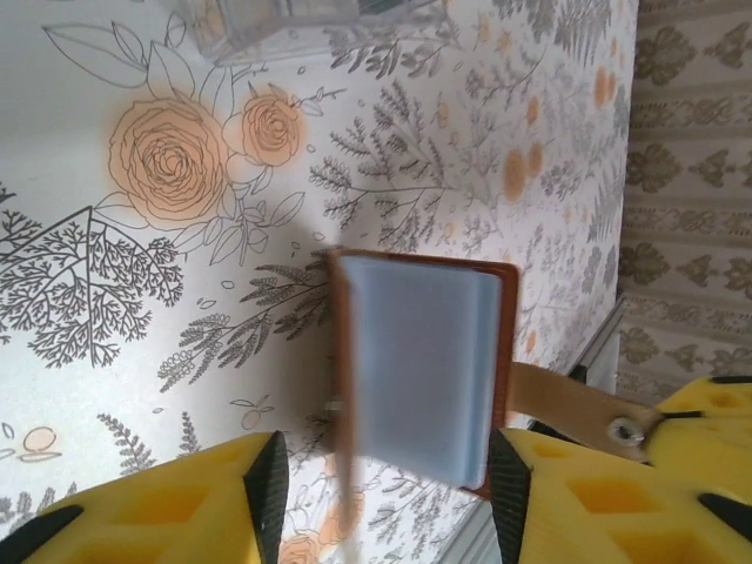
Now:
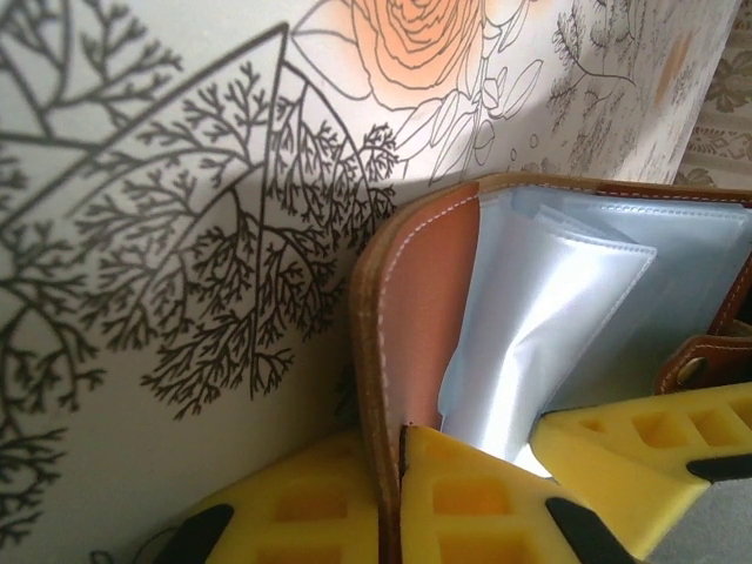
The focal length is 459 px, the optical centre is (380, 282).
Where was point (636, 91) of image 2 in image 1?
[462, 193]
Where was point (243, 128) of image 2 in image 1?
[73, 245]
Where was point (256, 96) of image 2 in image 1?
[78, 232]
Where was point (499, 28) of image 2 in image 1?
[247, 184]
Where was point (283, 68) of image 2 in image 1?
[92, 221]
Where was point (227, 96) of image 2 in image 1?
[63, 234]
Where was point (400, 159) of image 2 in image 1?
[179, 252]
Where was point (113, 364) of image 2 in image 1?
[14, 335]
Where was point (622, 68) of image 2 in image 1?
[424, 182]
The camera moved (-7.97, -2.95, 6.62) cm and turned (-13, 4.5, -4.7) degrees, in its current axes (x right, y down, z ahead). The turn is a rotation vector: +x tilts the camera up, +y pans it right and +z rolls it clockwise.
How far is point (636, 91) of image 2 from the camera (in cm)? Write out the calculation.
Match in image 1: (462, 193)
Lens distortion: small
Without the rotation = (462, 193) rotated by (13, -4.5, 4.7) degrees = (442, 86)
Parallax in x = 442 - 636 = -194 px
Pixels from centre = 442 - 380 = 62 px
Depth = (focal length × move right - pixels from centre × move ahead) / parallax = (459 × (-7.97) - 62 × 6.62) / (-194) = (-3658.23 - 410.44) / (-194) = -4068.67 / (-194) = 21.0 cm
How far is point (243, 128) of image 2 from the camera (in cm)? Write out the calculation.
Match in image 1: (73, 245)
Lens distortion: small
Without the rotation = (73, 245) rotated by (13, -4.5, 4.7) degrees = (8, 100)
Parallax in x = 8 - 243 = -235 px
Pixels from centre = 8 - 380 = -372 px
Depth = (focal length × move right - pixels from centre × move ahead) / parallax = (459 × (-7.97) - (-372) × 6.62) / (-235) = (-3658.23 - (-2462.64)) / (-235) = -1195.59 / (-235) = 5.1 cm
